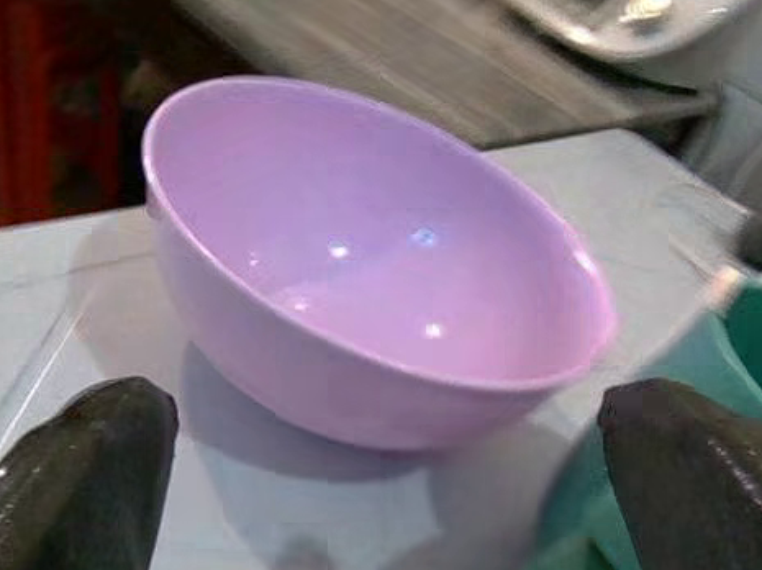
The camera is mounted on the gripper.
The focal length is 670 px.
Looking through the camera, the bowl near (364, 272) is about 247 millimeters away.
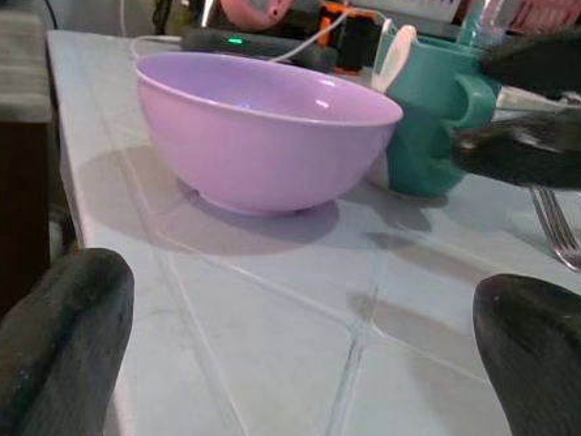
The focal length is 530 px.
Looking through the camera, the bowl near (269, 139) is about 218 millimeters away.
